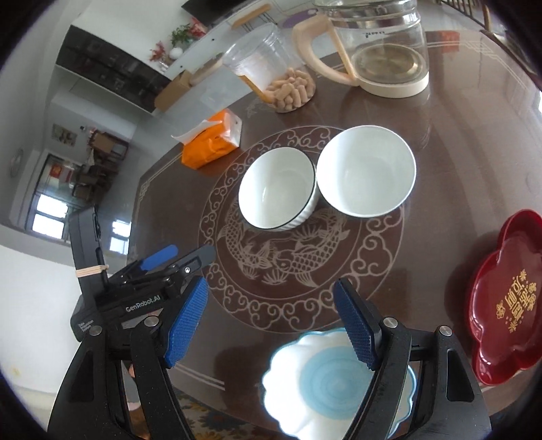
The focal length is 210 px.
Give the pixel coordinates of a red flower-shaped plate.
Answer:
[501, 298]

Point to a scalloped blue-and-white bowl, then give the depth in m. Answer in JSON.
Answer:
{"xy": [315, 382], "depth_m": 0.206}

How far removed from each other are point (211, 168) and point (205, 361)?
40.8cm

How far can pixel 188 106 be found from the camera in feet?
6.67

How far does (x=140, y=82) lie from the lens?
2134mm

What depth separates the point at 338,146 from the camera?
23.0 centimetres

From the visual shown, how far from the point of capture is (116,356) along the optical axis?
60 millimetres

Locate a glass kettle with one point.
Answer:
[376,47]

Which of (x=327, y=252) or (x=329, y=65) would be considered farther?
(x=329, y=65)

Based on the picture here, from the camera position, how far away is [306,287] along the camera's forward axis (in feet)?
0.86

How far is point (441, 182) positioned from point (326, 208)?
16.4cm

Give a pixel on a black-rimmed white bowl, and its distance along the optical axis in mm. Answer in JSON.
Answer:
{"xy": [278, 188], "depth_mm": 293}

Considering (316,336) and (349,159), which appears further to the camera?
(349,159)

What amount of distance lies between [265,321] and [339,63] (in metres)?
0.50

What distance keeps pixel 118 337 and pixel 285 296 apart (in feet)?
0.77

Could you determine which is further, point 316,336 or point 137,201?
point 137,201

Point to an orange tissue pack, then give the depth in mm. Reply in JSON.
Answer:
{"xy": [212, 142], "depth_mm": 406}

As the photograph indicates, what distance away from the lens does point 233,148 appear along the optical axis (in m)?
0.41

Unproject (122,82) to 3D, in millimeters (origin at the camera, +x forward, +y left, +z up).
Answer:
(2009, 2187, 2138)

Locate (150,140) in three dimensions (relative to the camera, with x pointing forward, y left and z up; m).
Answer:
(2.672, 1.818, 1.282)

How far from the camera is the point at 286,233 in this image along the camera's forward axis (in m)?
0.30

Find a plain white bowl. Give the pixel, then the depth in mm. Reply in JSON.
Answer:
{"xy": [368, 171], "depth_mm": 232}

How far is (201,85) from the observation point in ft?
6.67
